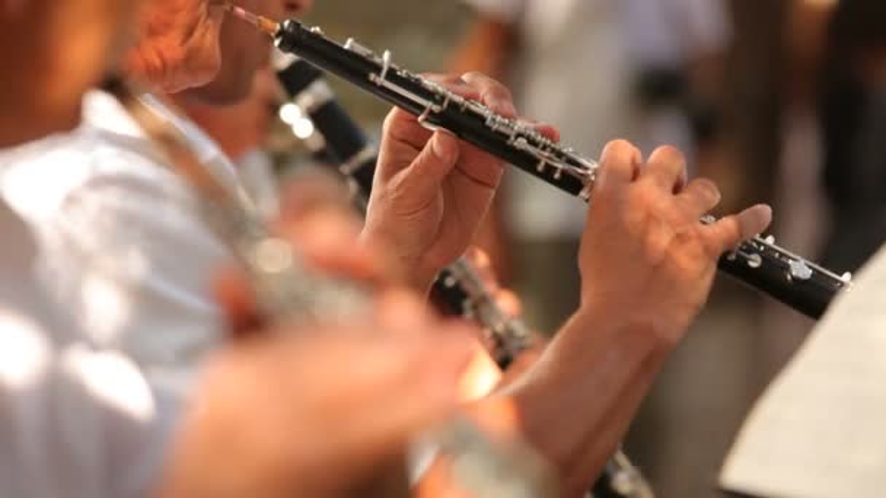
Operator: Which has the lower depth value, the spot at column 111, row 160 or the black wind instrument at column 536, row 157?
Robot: the spot at column 111, row 160
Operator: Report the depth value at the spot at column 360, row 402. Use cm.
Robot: 168 cm
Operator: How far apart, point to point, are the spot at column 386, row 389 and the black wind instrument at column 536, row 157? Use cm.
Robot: 71 cm
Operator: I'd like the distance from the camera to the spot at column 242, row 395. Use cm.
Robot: 167 cm
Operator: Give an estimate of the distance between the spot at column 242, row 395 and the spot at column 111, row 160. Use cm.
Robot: 39 cm
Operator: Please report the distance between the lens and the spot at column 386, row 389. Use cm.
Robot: 169 cm
